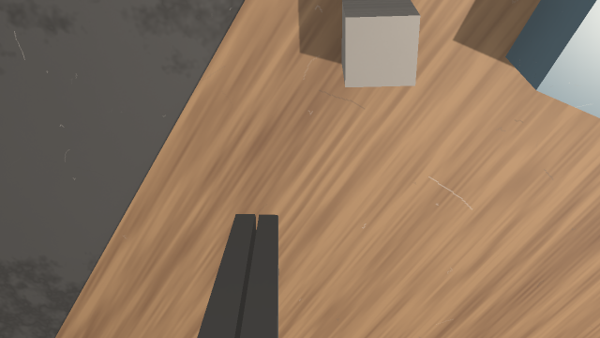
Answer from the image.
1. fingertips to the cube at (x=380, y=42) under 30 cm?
yes
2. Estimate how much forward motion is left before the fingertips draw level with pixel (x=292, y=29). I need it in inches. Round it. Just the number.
5
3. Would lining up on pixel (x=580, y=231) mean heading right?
yes
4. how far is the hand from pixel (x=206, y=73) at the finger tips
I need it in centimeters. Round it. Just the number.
14
